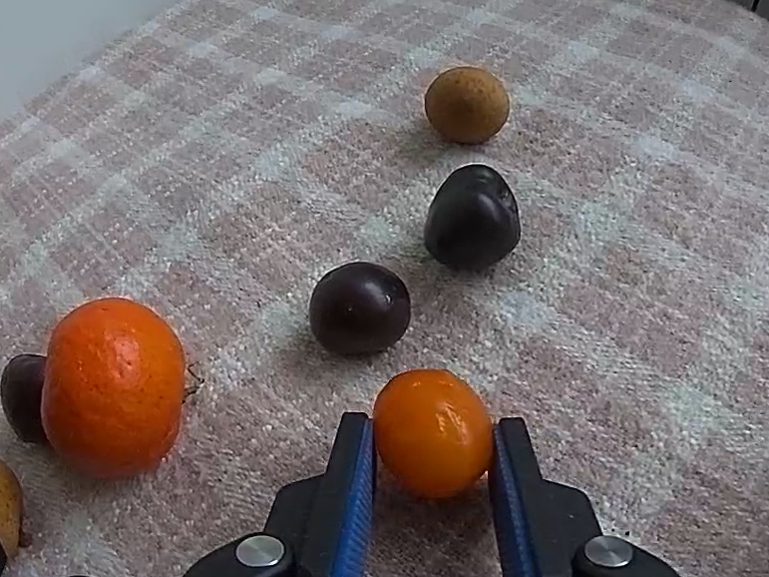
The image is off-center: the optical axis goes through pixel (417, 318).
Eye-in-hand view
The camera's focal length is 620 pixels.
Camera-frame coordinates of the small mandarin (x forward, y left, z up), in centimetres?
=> [11.0, -0.1, -2.8]
